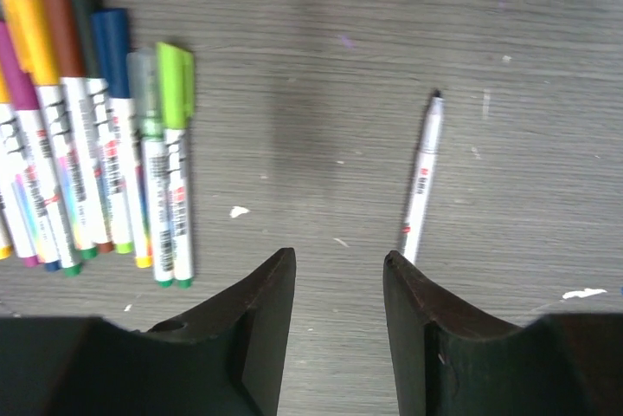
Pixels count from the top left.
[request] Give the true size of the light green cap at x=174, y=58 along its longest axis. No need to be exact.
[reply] Roughly 4 cm.
